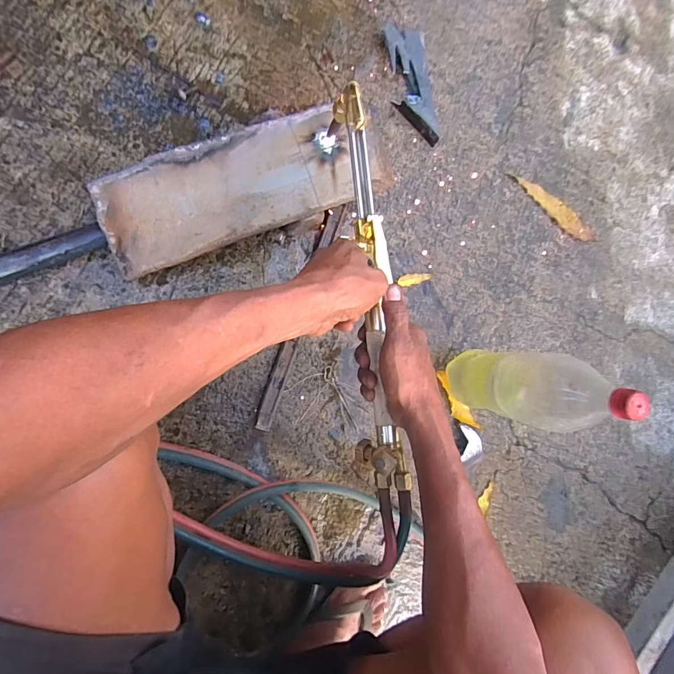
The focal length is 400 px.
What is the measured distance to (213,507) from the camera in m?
0.559

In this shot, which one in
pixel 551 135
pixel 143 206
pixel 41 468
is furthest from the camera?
pixel 551 135

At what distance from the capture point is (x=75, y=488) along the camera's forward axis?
22.8cm

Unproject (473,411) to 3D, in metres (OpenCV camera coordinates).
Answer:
(0.231, 0.125, 0.669)

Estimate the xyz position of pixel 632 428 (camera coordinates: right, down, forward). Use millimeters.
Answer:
(543, 169, 728)

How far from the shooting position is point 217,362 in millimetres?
261

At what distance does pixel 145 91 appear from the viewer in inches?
21.32

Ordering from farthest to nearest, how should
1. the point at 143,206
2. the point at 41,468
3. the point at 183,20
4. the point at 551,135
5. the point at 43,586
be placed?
the point at 551,135 → the point at 183,20 → the point at 143,206 → the point at 43,586 → the point at 41,468

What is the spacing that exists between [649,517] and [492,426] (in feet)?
1.232

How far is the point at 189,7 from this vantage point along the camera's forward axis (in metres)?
0.549

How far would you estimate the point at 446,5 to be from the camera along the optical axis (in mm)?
638

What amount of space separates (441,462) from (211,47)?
623mm

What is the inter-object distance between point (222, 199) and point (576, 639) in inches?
22.66

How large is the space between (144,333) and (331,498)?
46.7 cm

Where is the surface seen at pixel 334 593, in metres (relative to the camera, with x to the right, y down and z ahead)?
(-0.004, 0.380, 0.586)

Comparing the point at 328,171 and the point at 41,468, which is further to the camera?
the point at 328,171

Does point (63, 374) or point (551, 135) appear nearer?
point (63, 374)

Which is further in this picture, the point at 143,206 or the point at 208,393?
the point at 208,393

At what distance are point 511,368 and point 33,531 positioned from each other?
48.4cm

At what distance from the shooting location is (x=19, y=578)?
8.79 inches

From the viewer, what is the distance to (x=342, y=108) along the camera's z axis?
457 millimetres

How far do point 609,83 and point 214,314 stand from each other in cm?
84.4

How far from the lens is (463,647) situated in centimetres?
28.8
